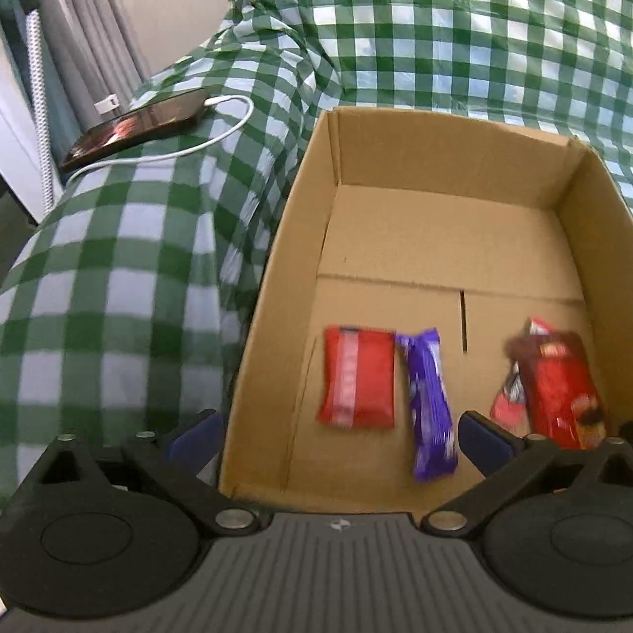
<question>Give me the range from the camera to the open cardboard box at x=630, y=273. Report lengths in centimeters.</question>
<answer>Approx. 22.9 cm</answer>
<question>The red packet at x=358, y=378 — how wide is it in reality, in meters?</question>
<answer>Approx. 0.054 m</answer>
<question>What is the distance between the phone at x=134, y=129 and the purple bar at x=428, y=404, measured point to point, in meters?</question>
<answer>Approx. 0.347 m</answer>
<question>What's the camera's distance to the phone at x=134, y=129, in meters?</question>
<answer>Approx. 0.259 m</answer>
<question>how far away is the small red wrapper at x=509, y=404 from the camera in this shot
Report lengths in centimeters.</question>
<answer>Approx. 25.9 cm</answer>
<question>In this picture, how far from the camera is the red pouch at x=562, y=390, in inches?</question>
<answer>Approx. 9.9 in</answer>
